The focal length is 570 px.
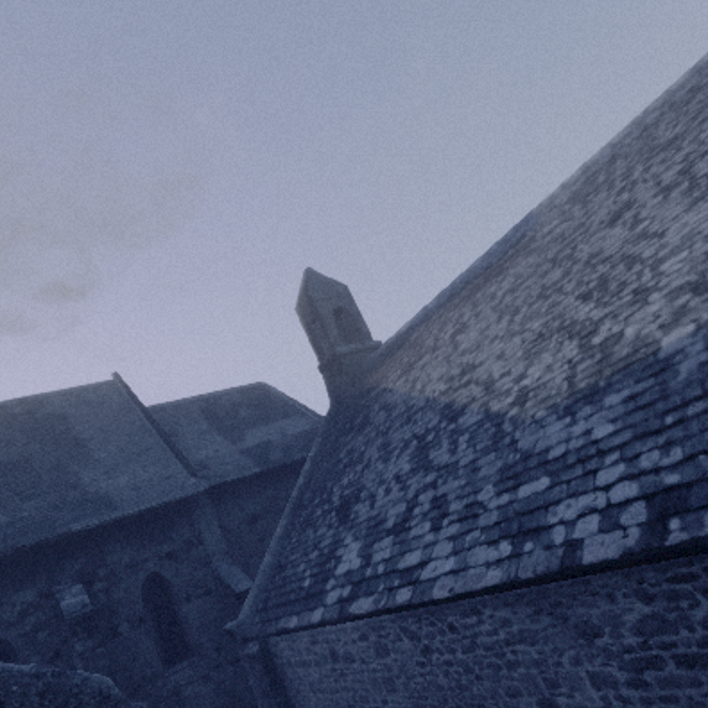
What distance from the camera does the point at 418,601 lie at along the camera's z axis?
28.3 feet

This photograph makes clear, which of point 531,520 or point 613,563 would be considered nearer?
point 613,563

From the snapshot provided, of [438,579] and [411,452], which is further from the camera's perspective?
[411,452]

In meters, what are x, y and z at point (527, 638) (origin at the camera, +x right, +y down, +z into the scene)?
(2.20, 3.70, 7.42)

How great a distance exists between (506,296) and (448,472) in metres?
4.21

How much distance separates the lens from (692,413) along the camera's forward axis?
21.5ft

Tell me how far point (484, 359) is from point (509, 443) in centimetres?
273

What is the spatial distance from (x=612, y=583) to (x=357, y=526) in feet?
20.9

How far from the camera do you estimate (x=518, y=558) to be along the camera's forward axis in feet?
24.2

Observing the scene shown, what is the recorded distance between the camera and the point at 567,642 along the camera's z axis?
6.99 m

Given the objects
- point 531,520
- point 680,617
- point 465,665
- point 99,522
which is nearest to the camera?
point 680,617

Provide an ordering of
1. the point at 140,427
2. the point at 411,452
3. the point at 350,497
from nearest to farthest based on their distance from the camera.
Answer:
1. the point at 411,452
2. the point at 350,497
3. the point at 140,427

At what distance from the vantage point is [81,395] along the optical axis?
20.5 m

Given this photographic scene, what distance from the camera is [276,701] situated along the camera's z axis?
12.9 metres

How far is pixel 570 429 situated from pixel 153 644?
12.5 metres

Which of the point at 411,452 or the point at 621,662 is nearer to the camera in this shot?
the point at 621,662

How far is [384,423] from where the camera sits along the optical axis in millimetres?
14188

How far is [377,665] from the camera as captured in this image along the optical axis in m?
10.1

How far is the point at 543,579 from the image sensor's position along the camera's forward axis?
6908 millimetres

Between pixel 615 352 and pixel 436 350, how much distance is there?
5969 millimetres

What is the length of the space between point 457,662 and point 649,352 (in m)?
5.10

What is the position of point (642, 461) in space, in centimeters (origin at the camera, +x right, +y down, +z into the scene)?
(312, 123, 670)

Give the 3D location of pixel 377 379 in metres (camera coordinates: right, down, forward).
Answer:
(0.58, 0.81, 16.74)
